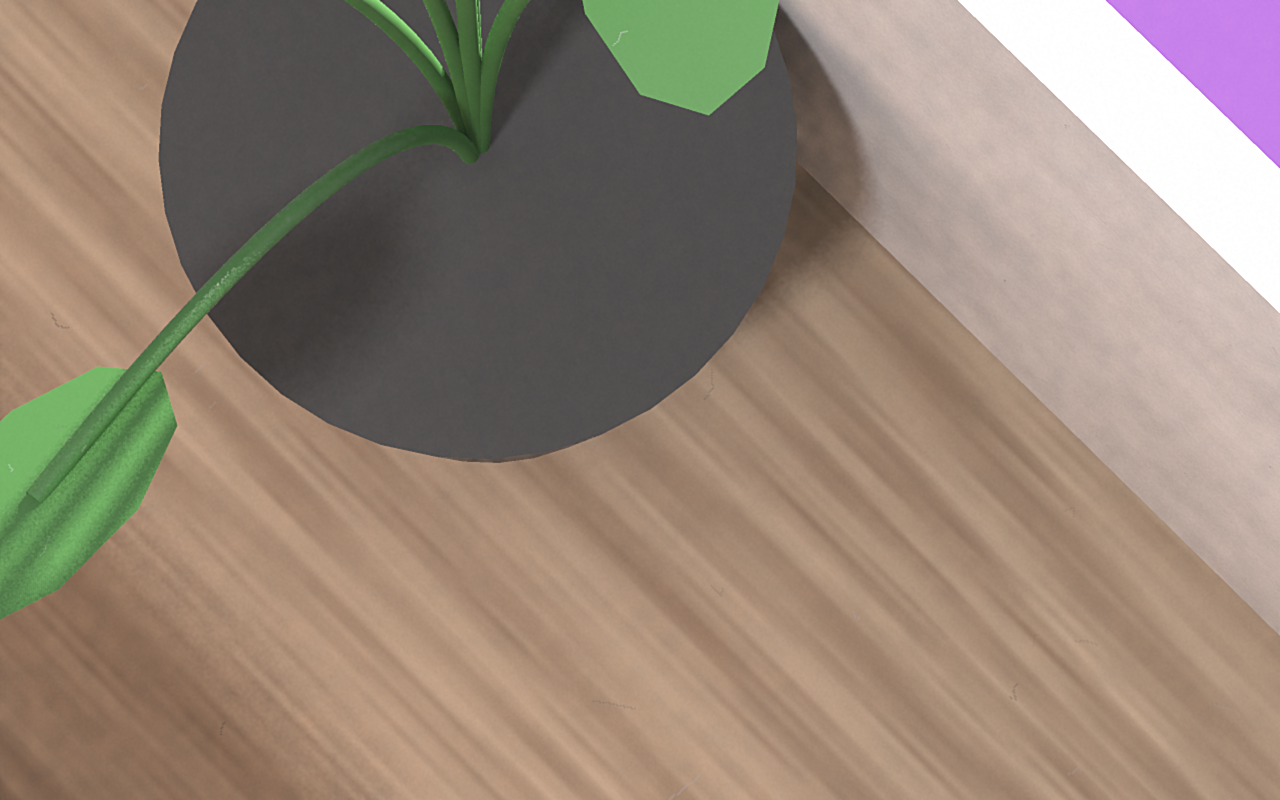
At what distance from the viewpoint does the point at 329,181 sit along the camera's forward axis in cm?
92.6

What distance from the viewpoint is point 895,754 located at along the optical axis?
1.140 m

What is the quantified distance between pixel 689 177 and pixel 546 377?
0.053 metres

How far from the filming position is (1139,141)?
935 millimetres

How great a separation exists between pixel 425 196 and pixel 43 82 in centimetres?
16.5

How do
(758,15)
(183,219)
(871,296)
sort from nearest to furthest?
(758,15), (183,219), (871,296)

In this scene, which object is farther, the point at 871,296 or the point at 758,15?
the point at 871,296

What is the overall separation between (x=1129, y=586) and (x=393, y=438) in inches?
8.17

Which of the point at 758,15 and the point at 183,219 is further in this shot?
the point at 183,219

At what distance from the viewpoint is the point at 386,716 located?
1140mm

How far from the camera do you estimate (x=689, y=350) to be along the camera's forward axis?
3.388 ft

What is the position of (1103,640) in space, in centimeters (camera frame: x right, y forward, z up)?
(10.8, 114.5, -5.6)

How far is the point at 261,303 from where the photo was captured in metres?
1.034

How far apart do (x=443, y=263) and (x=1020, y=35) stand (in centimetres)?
15.5

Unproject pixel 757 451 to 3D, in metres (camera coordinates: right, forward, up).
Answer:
(0.028, 1.153, -0.012)

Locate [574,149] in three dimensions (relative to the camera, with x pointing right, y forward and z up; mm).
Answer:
(-14, 1040, 53)

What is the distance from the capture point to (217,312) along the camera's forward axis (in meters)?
1.033

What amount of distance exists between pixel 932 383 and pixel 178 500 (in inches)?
7.06

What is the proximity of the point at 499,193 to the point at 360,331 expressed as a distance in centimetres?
4.2

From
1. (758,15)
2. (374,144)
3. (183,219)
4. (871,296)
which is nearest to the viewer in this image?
(758,15)

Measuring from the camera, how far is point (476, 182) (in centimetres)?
103.9

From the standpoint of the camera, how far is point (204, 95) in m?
1.042

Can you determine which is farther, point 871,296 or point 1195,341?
point 871,296
